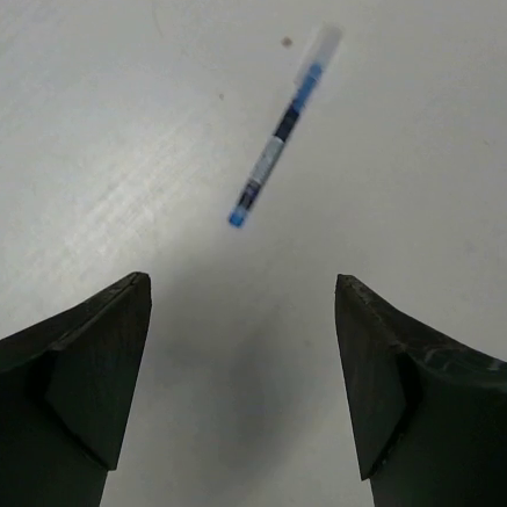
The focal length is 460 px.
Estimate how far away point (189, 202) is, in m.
0.27
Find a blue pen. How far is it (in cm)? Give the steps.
Location: (328, 40)
Endpoints: (235, 225), (335, 27)
Size in the image = √((335 - 235)² + (225 - 27)²) = 222 px
Physical size ≈ 14.4 cm
Distance = focal length × physical size / size in the image = 460 × 14.4 / 222 = 29.8 cm
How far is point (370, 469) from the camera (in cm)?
9.9
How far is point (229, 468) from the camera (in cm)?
26.6
